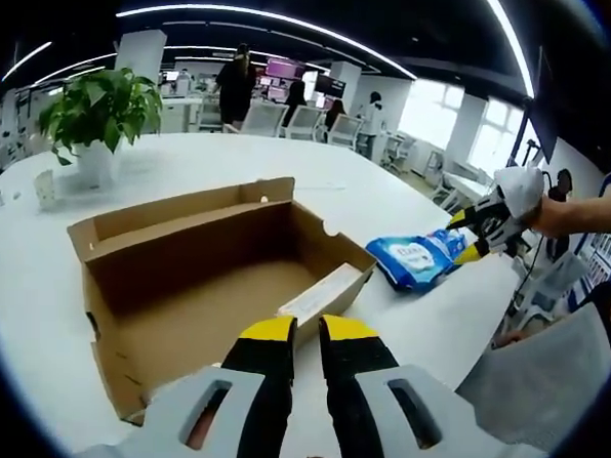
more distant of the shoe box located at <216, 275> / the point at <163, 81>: point at <163, 81>
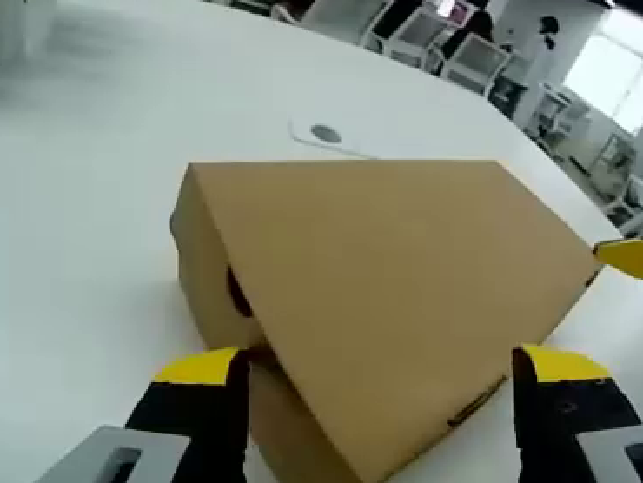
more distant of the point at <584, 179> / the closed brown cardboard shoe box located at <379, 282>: point at <584, 179>
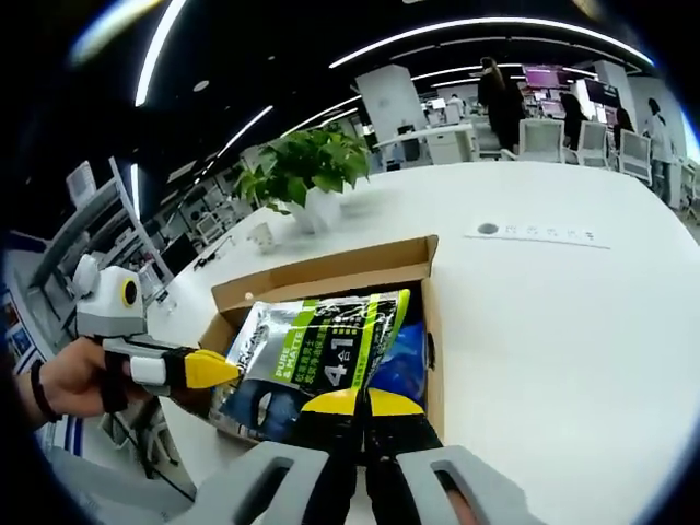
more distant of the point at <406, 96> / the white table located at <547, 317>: point at <406, 96>
